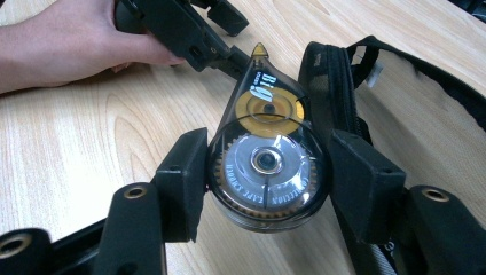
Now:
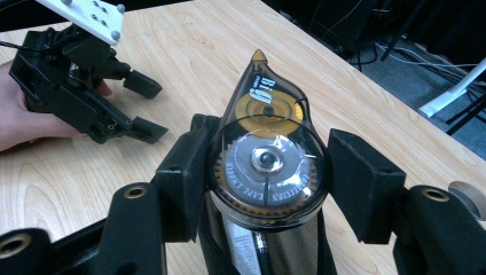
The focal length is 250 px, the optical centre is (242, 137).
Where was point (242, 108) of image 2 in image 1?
moved
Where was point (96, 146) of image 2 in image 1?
[182, 80]
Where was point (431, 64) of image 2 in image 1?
out of view
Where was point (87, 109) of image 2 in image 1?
[191, 24]
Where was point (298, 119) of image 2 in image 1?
moved
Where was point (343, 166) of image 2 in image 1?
on the gripper
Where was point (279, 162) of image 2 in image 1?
moved
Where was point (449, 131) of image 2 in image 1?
out of view
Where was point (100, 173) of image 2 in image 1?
[189, 110]
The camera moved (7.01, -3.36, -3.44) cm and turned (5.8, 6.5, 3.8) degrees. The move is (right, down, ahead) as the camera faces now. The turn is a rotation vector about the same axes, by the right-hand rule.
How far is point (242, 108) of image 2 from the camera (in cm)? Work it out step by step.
In image 1: it moved, so can't triangulate
Depth: about 10.1 cm
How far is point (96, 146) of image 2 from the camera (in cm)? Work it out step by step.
In image 1: (182, 80)
Lens distortion: small
Corrected for the turn = (182, 80) rotated by (-5.8, -6.5, -3.8) degrees = (149, 110)
Shift in x = 149 - 96 = 53 px
Pixels from centre = 149 - 242 = -93 px
Depth = (focal length * move right - pixels from centre * move ahead) / shift = (250 * 7.01 - (-93) * (-3.44)) / 53 = (1752.5 - 319.92) / 53 = 1432.58 / 53 = 27.0 cm
